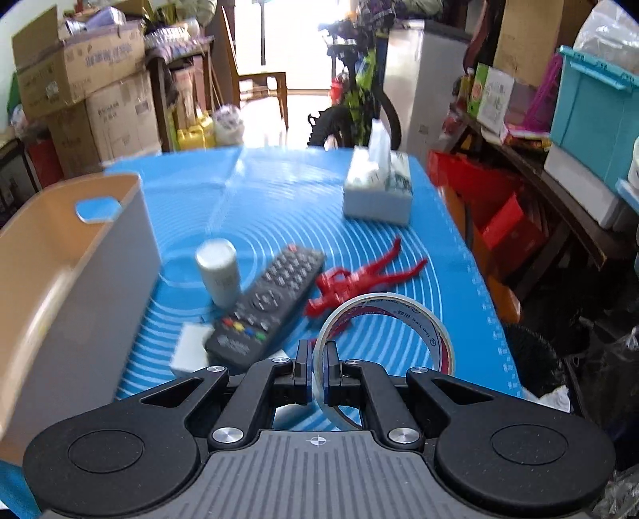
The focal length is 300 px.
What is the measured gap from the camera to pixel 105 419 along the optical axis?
2.10 inches

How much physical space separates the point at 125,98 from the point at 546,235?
1456 millimetres

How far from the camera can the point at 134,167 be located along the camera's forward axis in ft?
1.711

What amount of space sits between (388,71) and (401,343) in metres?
1.941

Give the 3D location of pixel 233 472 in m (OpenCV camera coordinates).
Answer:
(-0.016, 0.036, 0.046)

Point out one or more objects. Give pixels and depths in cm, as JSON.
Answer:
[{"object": "blue mat", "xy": [459, 280], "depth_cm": 32.6}]

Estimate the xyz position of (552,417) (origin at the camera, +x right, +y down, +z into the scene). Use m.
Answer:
(0.058, 0.034, 0.052)

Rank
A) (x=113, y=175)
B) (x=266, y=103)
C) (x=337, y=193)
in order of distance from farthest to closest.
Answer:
(x=266, y=103)
(x=337, y=193)
(x=113, y=175)

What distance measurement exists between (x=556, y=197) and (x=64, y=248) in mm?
945

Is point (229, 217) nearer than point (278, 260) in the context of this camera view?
No

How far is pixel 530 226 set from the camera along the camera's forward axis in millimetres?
651

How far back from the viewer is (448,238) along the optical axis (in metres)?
0.379

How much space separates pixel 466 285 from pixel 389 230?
12.5 cm

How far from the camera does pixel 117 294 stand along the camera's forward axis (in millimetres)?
217

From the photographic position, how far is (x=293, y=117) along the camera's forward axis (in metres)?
2.102

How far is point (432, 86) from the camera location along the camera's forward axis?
1.096 m

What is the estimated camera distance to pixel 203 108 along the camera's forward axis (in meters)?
1.586

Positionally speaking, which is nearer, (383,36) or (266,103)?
(383,36)
